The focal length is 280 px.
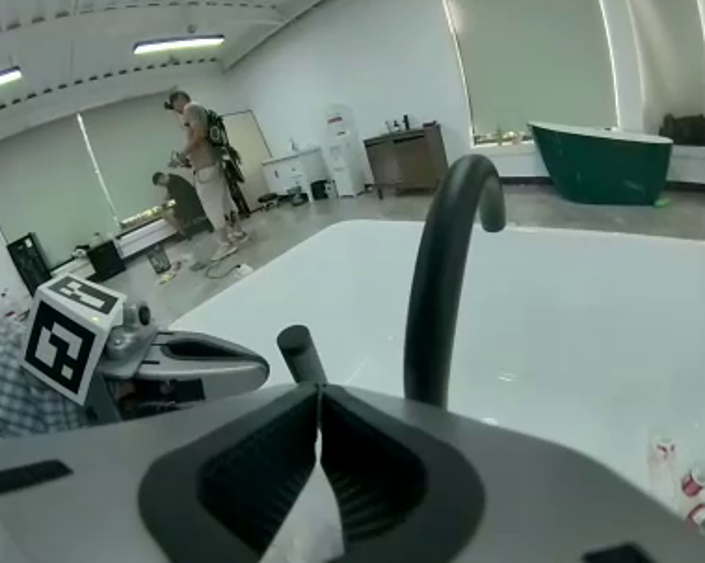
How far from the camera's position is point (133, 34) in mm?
1992

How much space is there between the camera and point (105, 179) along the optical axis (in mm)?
3279

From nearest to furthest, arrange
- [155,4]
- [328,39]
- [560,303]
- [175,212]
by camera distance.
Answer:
1. [560,303]
2. [155,4]
3. [328,39]
4. [175,212]

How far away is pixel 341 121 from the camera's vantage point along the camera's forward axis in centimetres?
340.2

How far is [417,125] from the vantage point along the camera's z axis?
3139 mm

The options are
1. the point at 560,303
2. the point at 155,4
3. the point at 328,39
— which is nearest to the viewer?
the point at 560,303

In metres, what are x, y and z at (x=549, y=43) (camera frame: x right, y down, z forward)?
(2.085, -2.270, 1.934)

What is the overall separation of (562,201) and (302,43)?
389.7 centimetres

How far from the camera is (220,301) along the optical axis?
0.745 meters

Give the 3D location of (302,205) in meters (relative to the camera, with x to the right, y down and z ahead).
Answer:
(-0.760, -1.165, 4.117)

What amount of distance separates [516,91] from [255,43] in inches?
151.15

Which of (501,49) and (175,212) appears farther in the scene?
(175,212)

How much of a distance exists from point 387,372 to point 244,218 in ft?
13.206

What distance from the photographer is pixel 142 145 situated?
3554 mm

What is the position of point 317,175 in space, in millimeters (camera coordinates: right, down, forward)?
(-541, -1675, 4186)

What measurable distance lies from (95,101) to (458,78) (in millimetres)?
5211

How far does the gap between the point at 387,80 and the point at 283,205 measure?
2489mm

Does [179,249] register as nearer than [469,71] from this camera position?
No

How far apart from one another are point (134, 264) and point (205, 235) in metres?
1.176

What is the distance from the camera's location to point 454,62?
2526 mm

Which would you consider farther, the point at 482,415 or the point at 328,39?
the point at 328,39

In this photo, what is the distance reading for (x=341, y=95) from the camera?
3373mm

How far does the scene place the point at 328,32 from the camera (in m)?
2.886
